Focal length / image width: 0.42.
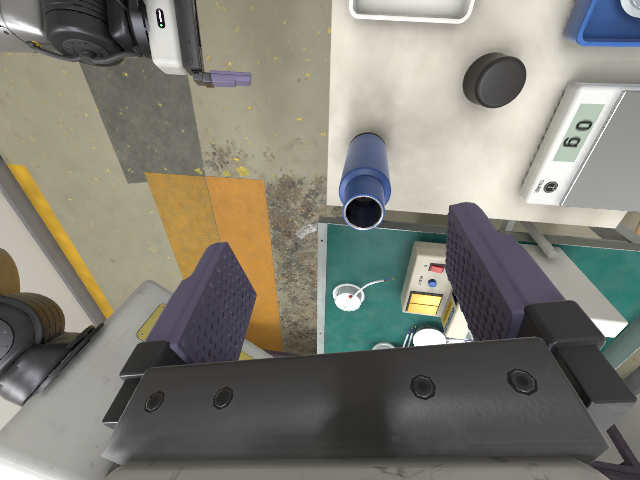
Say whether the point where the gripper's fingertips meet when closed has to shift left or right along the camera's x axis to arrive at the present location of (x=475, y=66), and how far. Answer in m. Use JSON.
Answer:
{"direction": "right", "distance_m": 0.236}

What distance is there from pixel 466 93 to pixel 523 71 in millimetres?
83

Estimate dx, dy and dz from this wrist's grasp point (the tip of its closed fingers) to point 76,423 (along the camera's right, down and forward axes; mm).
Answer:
(-303, 214, 210)

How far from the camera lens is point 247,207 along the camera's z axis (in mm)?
1579

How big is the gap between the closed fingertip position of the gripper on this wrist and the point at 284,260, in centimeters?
165.6

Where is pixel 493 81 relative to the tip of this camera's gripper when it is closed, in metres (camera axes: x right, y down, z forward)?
(0.248, -0.242, 0.285)

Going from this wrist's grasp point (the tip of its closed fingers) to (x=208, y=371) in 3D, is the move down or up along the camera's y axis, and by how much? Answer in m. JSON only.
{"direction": "down", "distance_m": 0.025}

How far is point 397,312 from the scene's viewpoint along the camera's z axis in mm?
813

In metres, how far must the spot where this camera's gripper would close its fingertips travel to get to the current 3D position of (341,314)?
0.758

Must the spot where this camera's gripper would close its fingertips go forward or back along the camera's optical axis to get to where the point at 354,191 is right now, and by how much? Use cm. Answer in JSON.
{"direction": "forward", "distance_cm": 22.8}

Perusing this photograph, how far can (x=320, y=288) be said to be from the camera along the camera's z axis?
0.804 metres

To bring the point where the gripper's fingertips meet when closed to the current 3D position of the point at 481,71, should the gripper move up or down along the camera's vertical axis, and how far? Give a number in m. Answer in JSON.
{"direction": "up", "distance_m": 0.257}

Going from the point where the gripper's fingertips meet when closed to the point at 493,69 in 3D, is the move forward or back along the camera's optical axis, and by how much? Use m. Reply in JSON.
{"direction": "forward", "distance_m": 0.277}

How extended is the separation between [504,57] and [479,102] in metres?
0.061

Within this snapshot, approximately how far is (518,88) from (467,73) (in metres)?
0.084

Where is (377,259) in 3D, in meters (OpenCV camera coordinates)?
(0.146, 0.050, 0.716)

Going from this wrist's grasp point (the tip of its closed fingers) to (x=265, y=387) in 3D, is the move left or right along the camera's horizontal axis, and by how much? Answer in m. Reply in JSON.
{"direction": "left", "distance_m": 0.021}

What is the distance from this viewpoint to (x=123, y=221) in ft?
5.859

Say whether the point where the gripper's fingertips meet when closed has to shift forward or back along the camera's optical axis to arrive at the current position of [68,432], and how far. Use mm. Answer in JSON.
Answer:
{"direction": "forward", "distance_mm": 201}

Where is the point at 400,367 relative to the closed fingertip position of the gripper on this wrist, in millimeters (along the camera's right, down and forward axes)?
(8, 19, -71)
